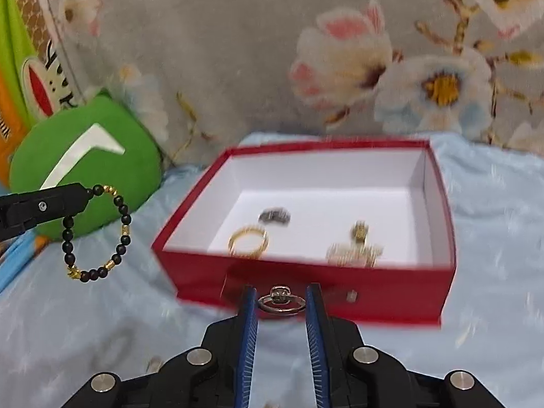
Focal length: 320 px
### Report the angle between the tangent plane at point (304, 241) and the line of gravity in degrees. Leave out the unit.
85

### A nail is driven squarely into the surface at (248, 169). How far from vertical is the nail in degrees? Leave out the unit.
88

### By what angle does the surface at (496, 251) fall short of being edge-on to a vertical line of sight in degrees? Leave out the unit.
90

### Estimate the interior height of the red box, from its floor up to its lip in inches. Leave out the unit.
3.4

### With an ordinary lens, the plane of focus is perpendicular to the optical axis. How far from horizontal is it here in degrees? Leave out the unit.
59

